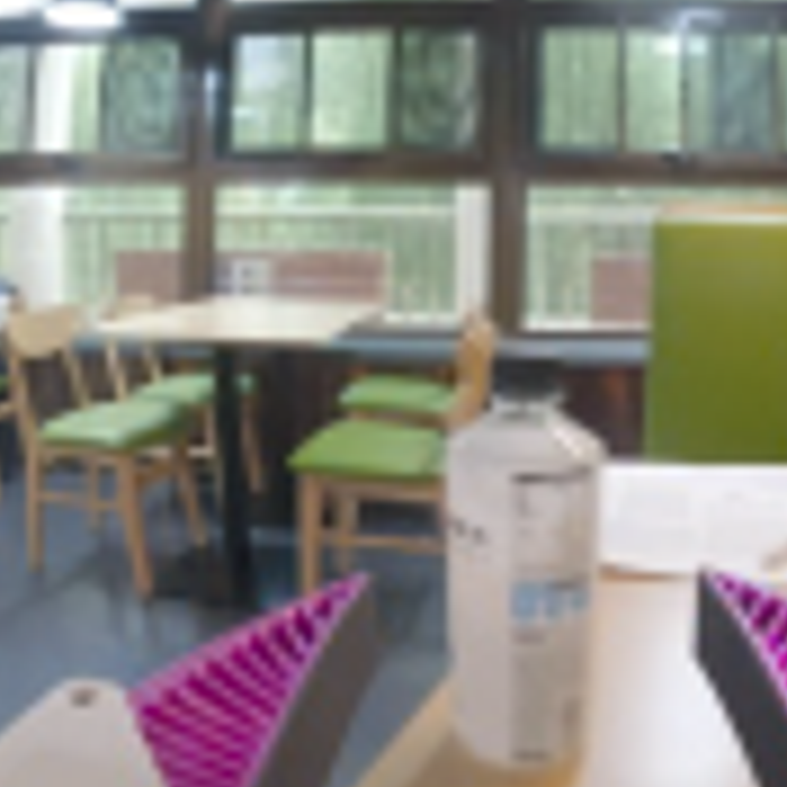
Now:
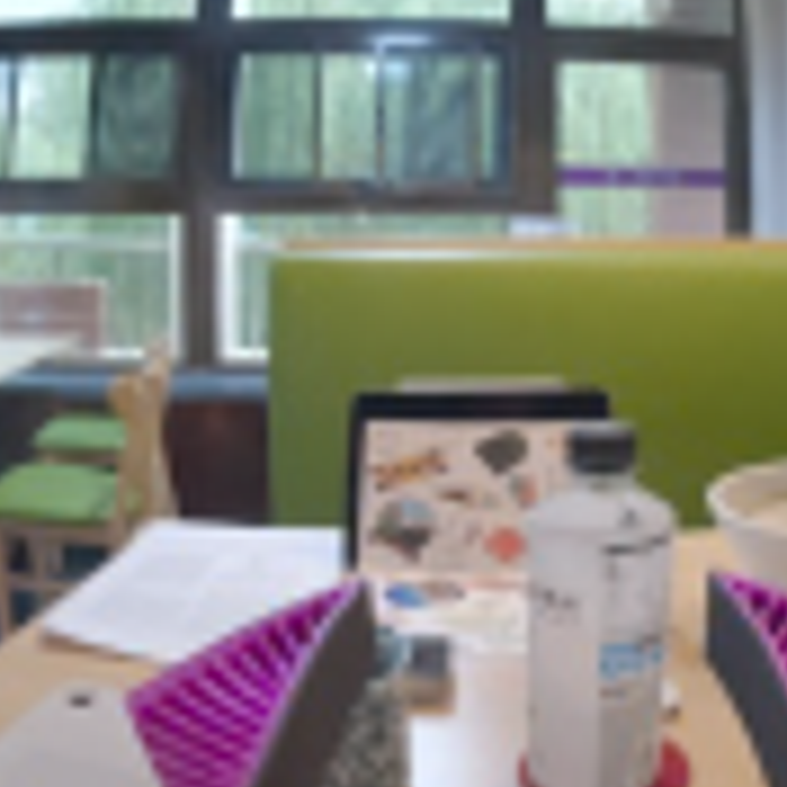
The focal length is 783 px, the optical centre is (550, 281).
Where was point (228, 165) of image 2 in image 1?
[533, 137]
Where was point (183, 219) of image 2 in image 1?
[488, 189]
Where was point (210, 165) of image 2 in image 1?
[515, 137]
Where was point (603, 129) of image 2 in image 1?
out of view
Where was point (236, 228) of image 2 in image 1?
[543, 198]
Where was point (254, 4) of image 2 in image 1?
out of view
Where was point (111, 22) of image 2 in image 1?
out of view
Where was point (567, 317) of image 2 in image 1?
out of view
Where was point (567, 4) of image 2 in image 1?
out of view
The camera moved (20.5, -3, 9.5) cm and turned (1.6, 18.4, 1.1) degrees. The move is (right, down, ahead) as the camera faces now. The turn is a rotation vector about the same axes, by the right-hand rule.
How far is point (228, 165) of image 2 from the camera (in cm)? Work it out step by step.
In image 1: (533, 137)
Lens distortion: too large to triangulate
Depth ≈ 293.2 cm
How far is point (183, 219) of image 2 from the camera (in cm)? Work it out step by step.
In image 1: (488, 189)
Lens distortion: too large to triangulate
Depth ≈ 288.4 cm
